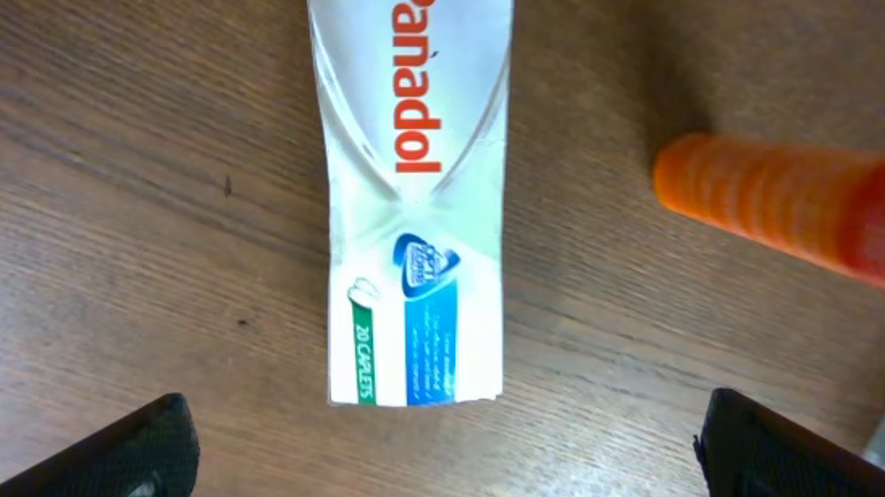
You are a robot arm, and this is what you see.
would 4cm of forward travel leave the gripper short of the orange tube Answer: Nope.
In end-effector terms, how much left/right and up/down until the tool tip points at the orange tube? Answer in a sentence. Answer: The move is 8.2cm to the right and 3.1cm up.
